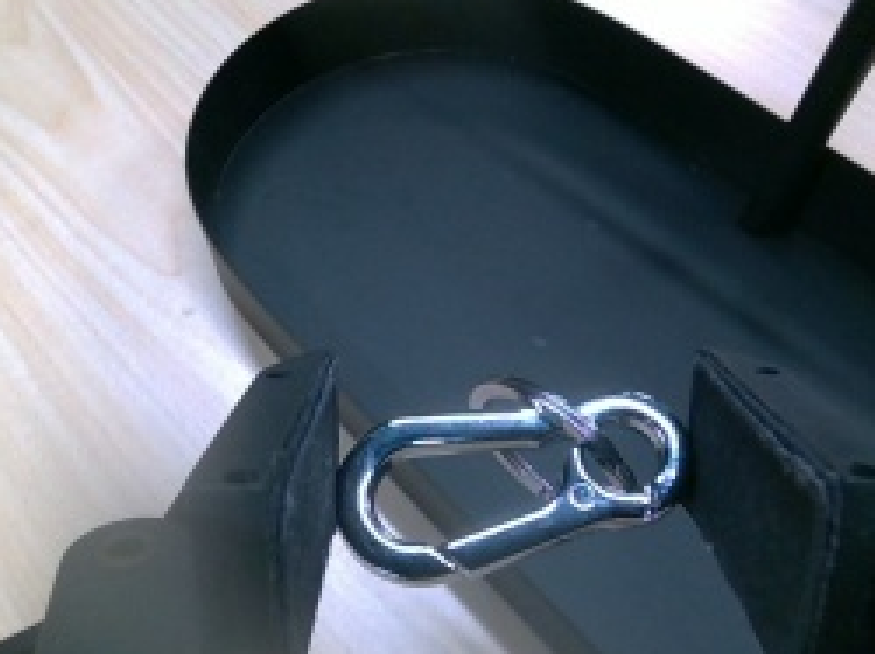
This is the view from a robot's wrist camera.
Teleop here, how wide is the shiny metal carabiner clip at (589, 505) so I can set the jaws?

1.7 centimeters

